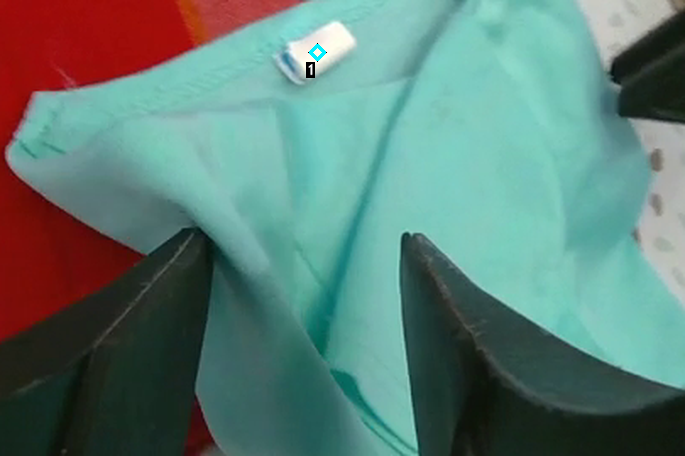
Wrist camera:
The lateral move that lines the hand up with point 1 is 0.001 m to the right.
